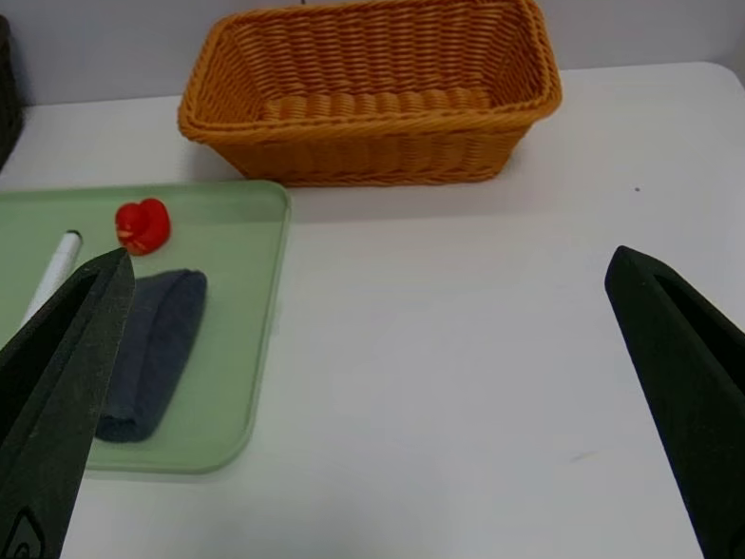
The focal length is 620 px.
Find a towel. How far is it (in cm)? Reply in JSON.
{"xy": [168, 296], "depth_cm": 41.0}
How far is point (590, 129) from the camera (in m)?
0.53
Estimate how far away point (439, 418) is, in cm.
37.8
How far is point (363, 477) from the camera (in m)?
0.36
